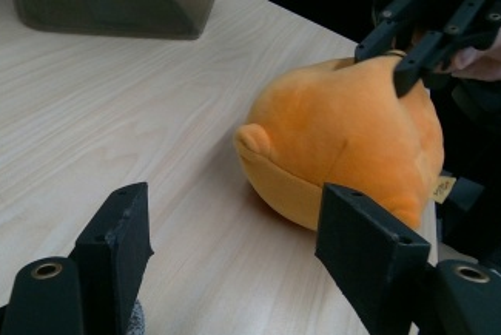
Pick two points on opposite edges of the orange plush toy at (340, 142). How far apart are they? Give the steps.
Real size ~ 12.1 cm
Edge pixels: (235, 144), (441, 141)
Size in pixels = sqrt((441 - 235)**2 + (144 - 141)**2) = 206 px
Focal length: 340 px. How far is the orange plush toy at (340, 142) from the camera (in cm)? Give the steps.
Distance = focal length * real size / size in pixels = 340 * 12.1 / 206 = 20.0 cm
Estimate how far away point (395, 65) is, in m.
0.193
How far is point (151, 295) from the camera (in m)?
0.181
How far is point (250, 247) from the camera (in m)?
0.218
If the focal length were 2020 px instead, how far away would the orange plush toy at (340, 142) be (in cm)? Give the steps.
Distance = focal length * real size / size in pixels = 2020 * 12.1 / 206 = 118.7 cm
